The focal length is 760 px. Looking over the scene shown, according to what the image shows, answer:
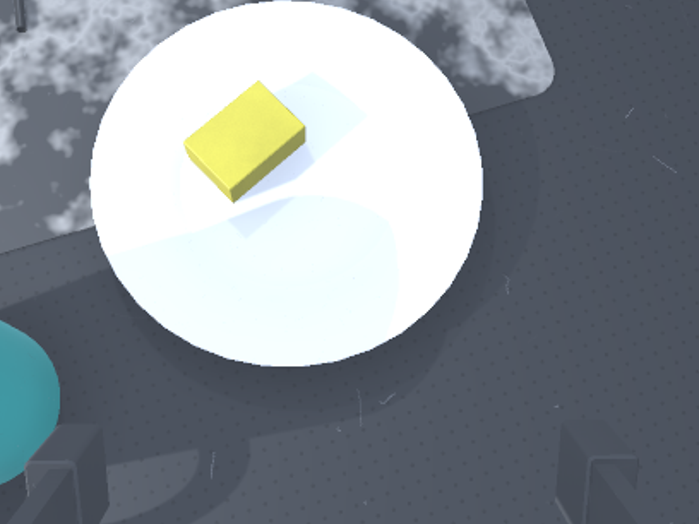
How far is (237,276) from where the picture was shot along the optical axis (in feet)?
1.253

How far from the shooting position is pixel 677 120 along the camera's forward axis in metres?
0.428

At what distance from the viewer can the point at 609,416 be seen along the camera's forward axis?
378mm

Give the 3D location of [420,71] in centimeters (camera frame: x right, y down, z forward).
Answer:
(3.8, -10.1, 41.0)

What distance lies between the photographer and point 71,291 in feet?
1.249

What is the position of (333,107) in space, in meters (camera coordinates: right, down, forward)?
(-0.009, -0.083, 0.412)

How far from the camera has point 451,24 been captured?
1.429 feet

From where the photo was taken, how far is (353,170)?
1.320 ft

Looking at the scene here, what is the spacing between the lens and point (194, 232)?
1.272 ft

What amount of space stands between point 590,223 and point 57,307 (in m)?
0.281

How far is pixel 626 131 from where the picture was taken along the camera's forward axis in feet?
1.391
